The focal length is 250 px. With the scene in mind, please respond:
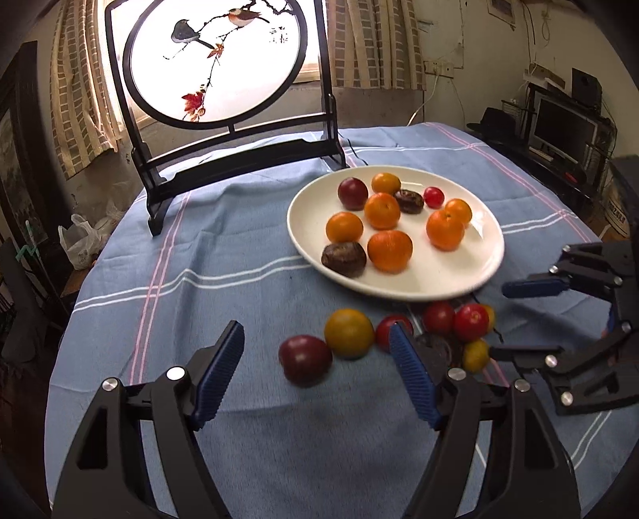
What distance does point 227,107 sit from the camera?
0.32 metres

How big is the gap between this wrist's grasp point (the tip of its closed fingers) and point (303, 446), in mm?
95

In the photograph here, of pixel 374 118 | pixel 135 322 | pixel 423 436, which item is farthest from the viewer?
pixel 374 118

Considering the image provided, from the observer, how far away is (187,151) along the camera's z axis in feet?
1.14

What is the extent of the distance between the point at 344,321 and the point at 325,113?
0.36 meters

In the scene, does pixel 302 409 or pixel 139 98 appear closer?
pixel 302 409

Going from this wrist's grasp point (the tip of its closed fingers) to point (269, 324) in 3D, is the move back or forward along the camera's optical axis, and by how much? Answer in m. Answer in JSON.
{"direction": "forward", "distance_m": 0.084}

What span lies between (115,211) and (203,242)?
1.07 meters

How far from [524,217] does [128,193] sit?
145.1 cm

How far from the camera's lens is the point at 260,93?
1.067 feet

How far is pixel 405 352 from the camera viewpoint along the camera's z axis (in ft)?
0.31

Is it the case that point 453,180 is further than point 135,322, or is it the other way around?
point 453,180

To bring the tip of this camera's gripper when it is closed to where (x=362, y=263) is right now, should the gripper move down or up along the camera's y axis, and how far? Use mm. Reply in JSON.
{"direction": "up", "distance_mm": 34}

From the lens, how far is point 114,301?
0.787 ft

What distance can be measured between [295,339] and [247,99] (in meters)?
0.37

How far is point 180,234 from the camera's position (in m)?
0.33

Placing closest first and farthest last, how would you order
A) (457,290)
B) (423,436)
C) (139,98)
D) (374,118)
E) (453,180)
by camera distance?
(423,436) < (457,290) < (139,98) < (453,180) < (374,118)

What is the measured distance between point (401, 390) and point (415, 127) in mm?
705

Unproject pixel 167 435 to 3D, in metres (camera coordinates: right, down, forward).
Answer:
(-0.040, 0.046, 0.044)

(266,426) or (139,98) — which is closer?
(266,426)

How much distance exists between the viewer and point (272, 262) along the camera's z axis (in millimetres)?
271

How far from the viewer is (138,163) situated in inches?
12.25

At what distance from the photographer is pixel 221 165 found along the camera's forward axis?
38.6cm

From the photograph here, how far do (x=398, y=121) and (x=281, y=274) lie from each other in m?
1.14

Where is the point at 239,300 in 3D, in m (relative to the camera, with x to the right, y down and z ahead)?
(-0.077, 0.038, 0.237)

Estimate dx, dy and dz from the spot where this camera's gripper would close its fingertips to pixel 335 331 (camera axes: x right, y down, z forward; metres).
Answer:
(0.014, 0.015, 0.043)

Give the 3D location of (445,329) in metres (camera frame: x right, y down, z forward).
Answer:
(0.104, 0.054, 0.173)
